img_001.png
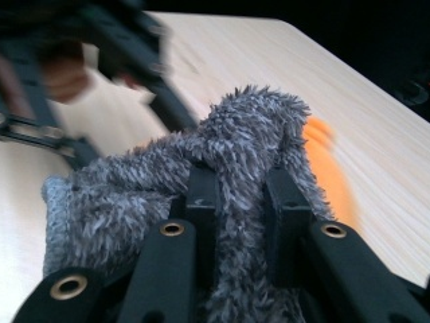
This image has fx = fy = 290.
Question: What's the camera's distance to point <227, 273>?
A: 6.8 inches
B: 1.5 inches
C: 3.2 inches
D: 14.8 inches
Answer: C

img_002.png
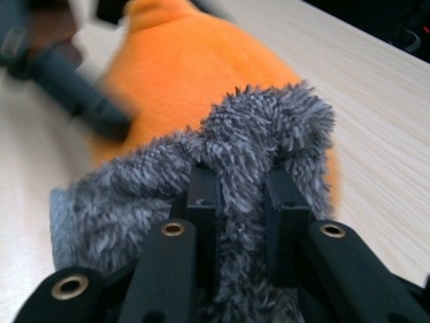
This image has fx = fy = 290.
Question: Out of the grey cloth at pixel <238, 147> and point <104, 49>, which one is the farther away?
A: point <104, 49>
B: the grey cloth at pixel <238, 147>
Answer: A

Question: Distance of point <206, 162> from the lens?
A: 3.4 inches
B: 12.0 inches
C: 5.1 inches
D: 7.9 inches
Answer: A

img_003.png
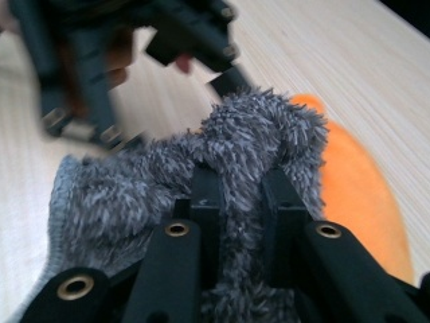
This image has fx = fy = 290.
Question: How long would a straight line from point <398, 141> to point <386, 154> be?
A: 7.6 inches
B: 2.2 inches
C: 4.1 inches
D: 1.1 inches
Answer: D

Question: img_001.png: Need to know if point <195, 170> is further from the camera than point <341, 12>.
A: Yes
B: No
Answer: B

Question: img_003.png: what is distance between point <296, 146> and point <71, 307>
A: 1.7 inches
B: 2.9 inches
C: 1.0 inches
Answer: B

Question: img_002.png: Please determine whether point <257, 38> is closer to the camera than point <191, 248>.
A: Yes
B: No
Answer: B

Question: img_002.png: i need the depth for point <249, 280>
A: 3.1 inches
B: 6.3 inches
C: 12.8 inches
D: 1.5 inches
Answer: A

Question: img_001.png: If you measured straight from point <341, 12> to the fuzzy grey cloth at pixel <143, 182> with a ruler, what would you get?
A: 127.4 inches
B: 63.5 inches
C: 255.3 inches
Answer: B

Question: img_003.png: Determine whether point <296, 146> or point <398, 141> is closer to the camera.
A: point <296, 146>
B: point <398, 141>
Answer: A

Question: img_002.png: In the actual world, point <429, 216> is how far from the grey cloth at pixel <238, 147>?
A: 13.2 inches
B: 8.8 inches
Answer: B

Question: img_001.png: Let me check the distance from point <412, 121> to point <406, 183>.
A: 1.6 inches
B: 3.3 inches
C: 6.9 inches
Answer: C

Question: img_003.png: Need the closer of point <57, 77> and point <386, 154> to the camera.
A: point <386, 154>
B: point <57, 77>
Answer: B

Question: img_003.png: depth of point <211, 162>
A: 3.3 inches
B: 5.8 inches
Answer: A

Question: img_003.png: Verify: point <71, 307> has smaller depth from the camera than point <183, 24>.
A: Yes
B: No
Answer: A

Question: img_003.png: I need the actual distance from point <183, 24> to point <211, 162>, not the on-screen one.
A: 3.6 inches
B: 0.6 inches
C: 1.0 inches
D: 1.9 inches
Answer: A

